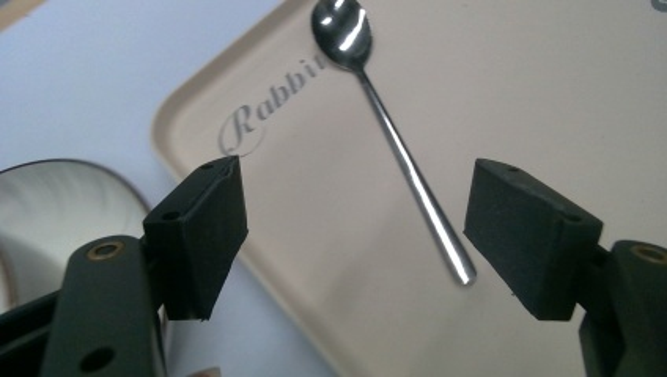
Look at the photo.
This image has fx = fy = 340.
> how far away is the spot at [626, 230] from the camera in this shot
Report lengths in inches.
5.7
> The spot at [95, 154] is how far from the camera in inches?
8.7
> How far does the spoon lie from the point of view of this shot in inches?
7.1
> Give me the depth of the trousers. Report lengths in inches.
not in the image
